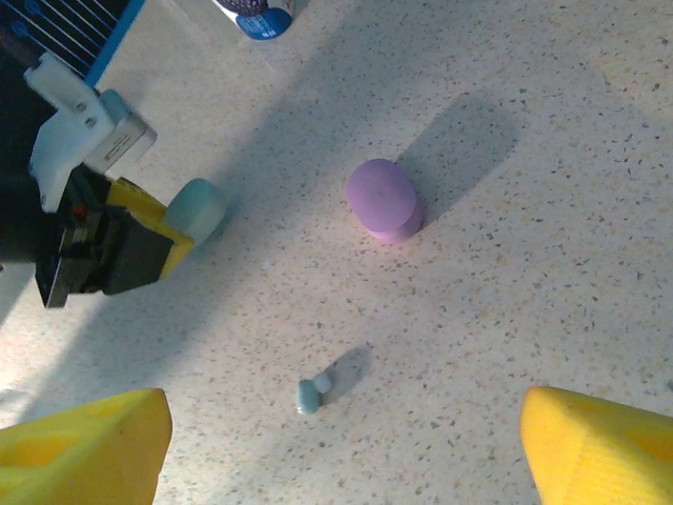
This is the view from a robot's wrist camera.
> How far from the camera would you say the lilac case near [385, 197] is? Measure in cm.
about 26.0 centimetres
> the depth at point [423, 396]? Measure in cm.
about 23.2 centimetres
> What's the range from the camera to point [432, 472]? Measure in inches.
about 8.5 inches
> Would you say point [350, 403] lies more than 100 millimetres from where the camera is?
yep
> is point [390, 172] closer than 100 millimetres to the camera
nope
